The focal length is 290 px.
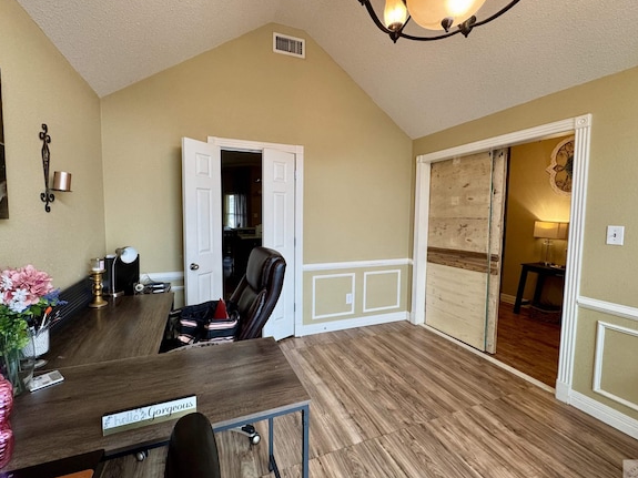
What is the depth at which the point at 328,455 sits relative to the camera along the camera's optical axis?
1.68 m

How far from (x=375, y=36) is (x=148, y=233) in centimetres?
267

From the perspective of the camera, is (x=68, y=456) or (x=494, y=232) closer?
(x=68, y=456)

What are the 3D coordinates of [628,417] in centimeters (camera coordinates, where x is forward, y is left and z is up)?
(190, -195, -112)

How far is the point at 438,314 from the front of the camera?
342cm

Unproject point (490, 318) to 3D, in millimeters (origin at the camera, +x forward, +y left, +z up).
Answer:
(2863, -1665, -769)

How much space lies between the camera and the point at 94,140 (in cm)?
217

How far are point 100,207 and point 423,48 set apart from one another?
2952mm

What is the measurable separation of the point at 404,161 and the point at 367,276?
1.49m

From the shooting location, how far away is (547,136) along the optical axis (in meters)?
2.31

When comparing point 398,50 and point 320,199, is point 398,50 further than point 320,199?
No

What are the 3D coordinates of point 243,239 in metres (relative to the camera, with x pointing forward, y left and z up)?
(5.34, 1.41, 0.01)

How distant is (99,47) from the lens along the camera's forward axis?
178cm

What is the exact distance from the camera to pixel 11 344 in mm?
901

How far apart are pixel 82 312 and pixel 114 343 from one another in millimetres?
630

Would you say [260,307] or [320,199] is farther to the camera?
[320,199]

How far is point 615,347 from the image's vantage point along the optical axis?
1961 millimetres

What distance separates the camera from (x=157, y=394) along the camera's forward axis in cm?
93

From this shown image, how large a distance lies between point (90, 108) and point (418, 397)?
3.28 m

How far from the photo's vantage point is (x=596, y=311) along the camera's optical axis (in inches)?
80.4

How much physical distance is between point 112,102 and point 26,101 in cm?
116

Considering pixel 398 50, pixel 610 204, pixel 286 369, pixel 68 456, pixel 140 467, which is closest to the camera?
pixel 68 456

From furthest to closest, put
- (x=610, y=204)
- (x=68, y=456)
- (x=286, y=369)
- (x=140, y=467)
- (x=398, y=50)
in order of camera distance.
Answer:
(x=398, y=50) > (x=610, y=204) > (x=140, y=467) > (x=286, y=369) > (x=68, y=456)
